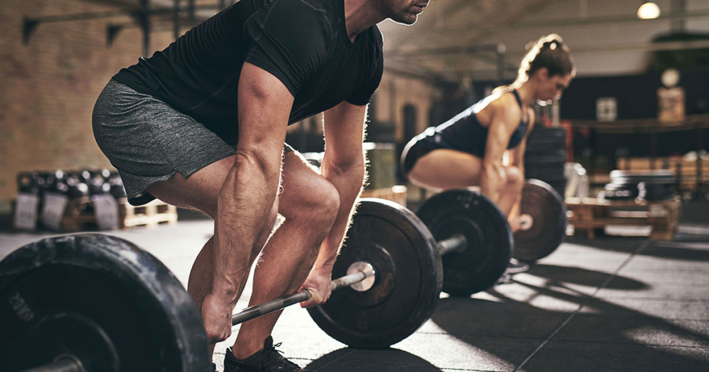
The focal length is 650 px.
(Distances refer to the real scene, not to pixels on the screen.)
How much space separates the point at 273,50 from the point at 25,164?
304 inches

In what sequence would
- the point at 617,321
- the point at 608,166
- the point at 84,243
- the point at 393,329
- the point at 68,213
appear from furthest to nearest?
1. the point at 608,166
2. the point at 68,213
3. the point at 617,321
4. the point at 393,329
5. the point at 84,243

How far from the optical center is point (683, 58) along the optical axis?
13.6 metres

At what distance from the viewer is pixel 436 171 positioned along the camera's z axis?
3.05 m

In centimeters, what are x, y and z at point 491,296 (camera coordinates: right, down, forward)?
(56, 45, 263)

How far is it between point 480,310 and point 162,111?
151cm

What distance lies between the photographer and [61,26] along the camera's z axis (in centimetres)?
810

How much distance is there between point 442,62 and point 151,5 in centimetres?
890

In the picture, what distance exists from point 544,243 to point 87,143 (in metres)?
6.96

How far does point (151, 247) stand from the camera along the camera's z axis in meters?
4.33

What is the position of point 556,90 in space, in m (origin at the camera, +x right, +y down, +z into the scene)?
(0.91, -0.43, 2.91)

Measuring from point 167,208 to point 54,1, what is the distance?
12.0 feet

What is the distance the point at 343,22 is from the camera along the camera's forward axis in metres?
1.26

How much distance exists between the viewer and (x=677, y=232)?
509 centimetres

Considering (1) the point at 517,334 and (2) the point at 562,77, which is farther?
(2) the point at 562,77

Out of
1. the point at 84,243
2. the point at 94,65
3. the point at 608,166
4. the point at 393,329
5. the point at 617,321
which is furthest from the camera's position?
the point at 608,166

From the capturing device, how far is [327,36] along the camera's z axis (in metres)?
1.21

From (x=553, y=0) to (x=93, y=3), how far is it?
10.6 m

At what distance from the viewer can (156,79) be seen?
1278 millimetres

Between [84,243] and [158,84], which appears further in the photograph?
[158,84]

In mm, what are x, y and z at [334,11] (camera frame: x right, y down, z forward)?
(-39, -334, 1233)

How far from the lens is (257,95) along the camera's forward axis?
109cm

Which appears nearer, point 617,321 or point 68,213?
point 617,321
